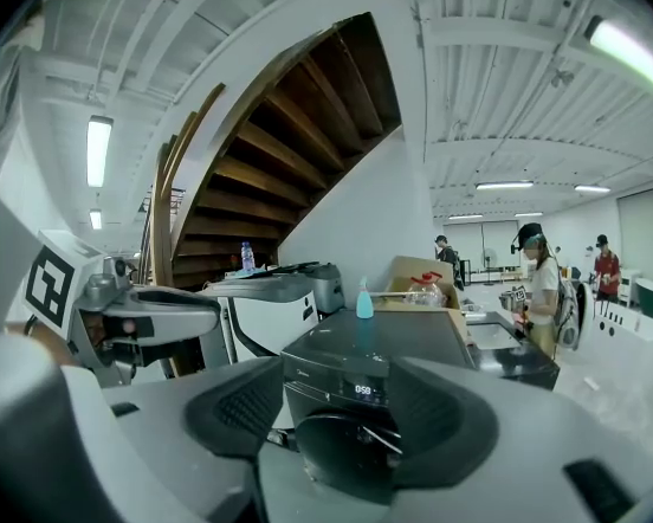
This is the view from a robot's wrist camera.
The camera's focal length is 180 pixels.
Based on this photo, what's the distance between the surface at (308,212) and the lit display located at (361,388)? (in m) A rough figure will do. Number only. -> 1.9
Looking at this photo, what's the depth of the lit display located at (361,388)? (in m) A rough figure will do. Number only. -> 0.4
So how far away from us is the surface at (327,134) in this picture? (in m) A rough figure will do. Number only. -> 1.4
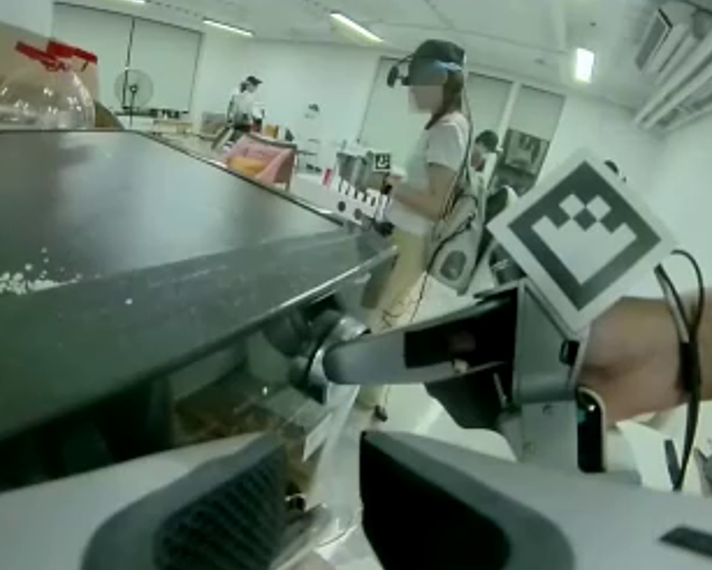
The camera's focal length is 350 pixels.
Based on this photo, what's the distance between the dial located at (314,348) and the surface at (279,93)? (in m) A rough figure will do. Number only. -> 6.3
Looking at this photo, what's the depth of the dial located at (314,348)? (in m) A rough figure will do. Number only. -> 0.2
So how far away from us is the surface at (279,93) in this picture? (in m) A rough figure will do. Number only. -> 5.4
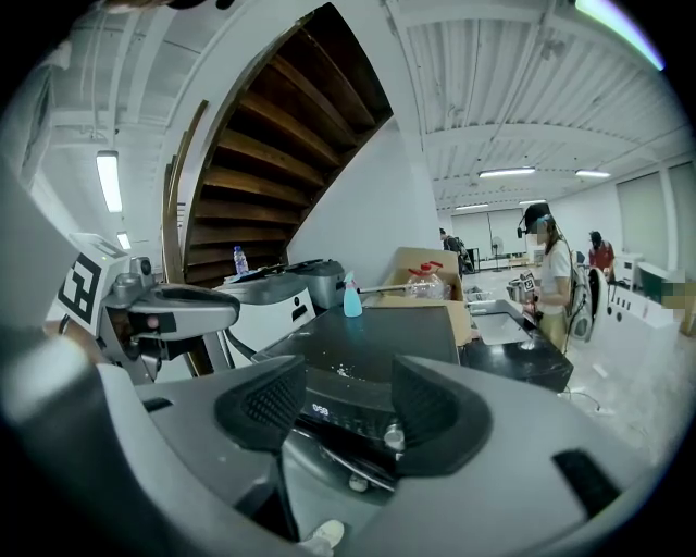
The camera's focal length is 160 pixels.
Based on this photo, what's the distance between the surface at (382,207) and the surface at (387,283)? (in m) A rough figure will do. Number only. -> 0.8
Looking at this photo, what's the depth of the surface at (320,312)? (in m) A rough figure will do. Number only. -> 1.4
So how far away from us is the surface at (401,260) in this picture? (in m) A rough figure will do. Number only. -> 1.5
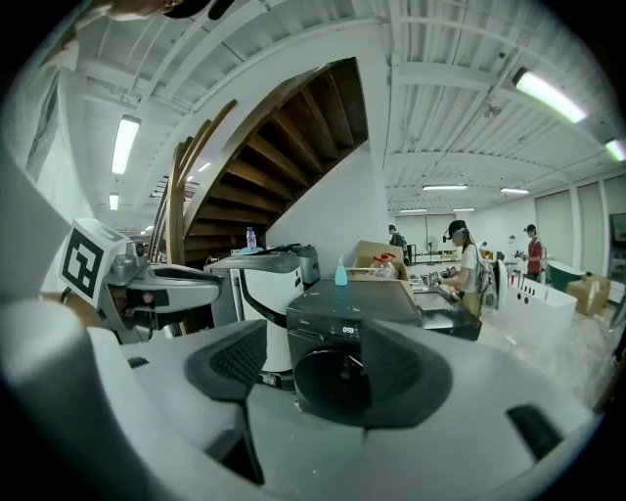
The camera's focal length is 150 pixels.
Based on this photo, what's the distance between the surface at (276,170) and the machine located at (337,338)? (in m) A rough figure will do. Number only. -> 1.6
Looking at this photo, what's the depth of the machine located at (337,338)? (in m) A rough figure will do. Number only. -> 0.6
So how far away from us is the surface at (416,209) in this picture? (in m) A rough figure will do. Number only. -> 4.9
